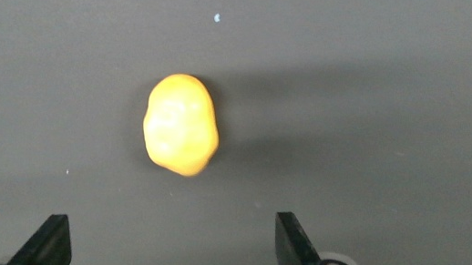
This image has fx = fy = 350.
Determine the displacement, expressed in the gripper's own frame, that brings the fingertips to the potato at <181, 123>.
Left 2 mm; up 33 mm; forward 143 mm.
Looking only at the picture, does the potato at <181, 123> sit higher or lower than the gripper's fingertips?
Higher.
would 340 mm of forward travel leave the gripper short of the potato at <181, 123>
No.
